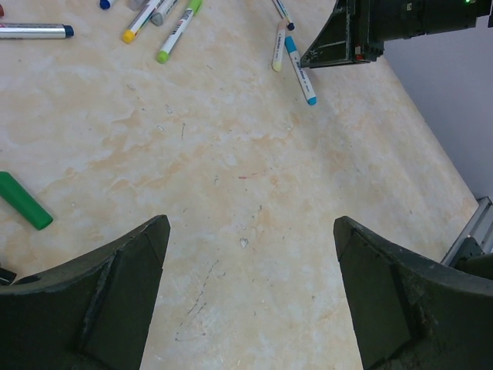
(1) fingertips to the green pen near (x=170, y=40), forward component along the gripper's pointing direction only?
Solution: 239 millimeters
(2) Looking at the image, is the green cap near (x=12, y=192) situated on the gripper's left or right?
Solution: Left
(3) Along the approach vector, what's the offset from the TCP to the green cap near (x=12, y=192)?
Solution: 32 millimeters
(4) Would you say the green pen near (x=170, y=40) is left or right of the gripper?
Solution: Left
